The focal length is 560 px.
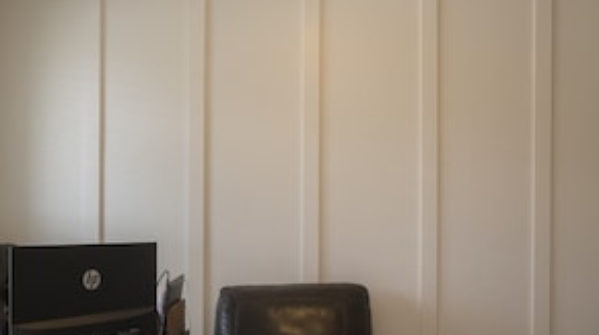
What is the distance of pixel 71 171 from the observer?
129 inches

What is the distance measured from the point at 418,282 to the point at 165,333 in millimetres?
1462

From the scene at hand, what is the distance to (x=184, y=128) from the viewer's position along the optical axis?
326cm

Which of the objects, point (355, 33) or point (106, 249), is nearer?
point (106, 249)

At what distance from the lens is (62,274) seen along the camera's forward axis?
2.16m

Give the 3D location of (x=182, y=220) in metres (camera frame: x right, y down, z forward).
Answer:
(-0.70, 0.32, 3.23)

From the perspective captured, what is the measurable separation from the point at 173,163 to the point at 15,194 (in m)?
0.99

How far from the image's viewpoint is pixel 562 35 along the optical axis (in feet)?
10.6

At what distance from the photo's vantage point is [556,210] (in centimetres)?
319

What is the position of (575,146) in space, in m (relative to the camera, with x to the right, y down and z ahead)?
(1.53, -0.11, 3.20)

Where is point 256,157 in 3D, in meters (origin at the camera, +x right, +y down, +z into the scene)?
(-0.26, -0.06, 3.24)

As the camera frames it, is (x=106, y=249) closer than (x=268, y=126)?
Yes

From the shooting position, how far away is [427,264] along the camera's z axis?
3168 mm

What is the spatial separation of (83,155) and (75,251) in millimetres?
1212

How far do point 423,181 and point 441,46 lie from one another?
0.78 metres

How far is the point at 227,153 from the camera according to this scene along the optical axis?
3.25 meters

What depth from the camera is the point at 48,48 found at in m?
3.33

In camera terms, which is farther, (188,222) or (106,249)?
(188,222)

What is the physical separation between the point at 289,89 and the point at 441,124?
890 mm

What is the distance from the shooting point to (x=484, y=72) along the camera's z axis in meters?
3.24

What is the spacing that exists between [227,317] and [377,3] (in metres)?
1.96
